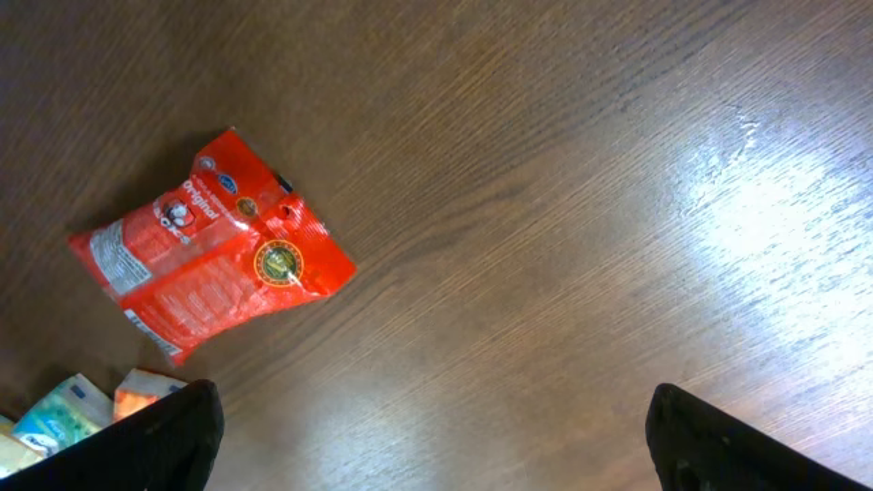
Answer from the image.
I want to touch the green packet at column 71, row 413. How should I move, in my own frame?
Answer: 277 mm to the left; 186 mm down; 177 mm forward.
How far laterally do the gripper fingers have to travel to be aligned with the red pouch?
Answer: 121 mm to the left.
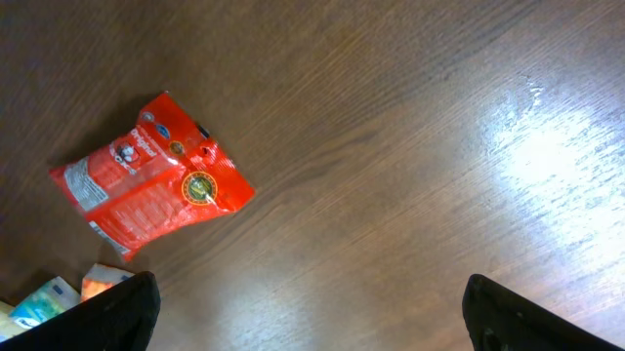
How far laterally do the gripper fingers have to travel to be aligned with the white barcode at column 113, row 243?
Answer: 181 mm to the left.
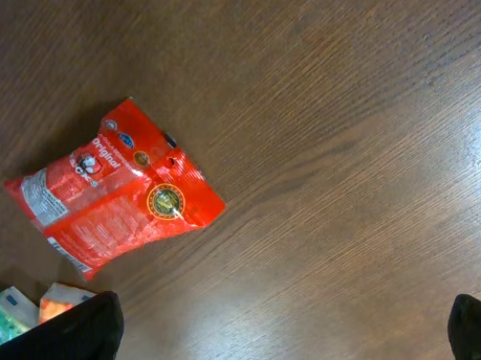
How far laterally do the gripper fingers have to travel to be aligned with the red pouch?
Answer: 121 mm to the left.
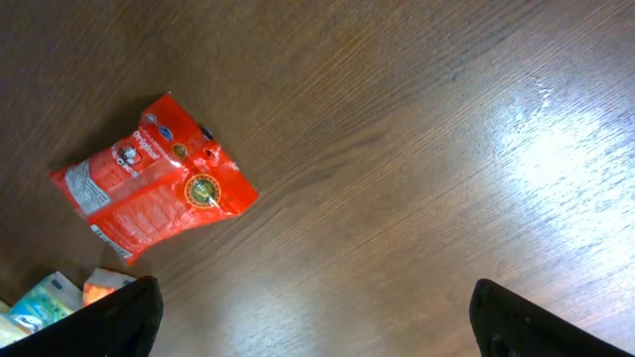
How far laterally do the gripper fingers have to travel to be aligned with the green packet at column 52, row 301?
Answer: 278 mm to the left.
